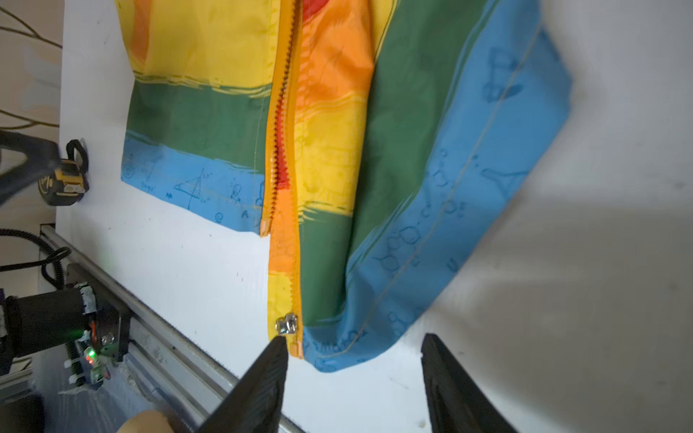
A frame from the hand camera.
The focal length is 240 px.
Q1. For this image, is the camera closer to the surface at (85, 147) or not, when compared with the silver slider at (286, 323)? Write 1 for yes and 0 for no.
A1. 0

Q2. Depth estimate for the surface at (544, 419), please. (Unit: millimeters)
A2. 102

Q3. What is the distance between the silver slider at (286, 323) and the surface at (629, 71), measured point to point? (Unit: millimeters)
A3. 202

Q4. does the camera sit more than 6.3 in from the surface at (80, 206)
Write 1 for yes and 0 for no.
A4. 1

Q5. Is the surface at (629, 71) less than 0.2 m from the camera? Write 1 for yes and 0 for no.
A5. 1

